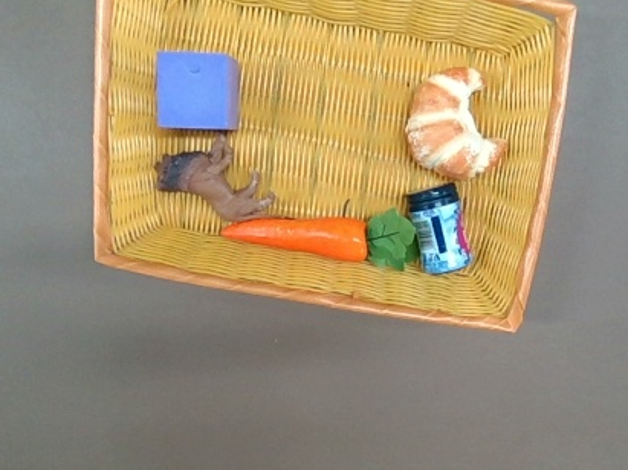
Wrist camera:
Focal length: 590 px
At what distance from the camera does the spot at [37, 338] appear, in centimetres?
The estimated depth of the spot at [37, 338] from the camera is 62.3 cm.

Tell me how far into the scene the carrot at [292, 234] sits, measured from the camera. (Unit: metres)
Looking through the camera, the carrot at [292, 234] is about 0.566 m away.

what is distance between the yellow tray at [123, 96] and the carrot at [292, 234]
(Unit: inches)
The direct distance between the yellow tray at [123, 96] and the carrot at [292, 234] works out to 7.5 in.

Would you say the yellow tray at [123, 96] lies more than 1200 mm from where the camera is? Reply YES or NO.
NO

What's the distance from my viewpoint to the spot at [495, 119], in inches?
The spot at [495, 119] sits 21.4 in from the camera.

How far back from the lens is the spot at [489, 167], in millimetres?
The depth of the spot at [489, 167] is 543 mm.

